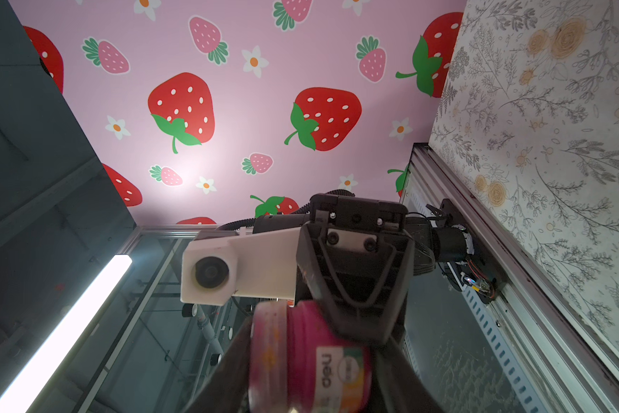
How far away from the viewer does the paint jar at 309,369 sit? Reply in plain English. Somewhere near 7 cm.
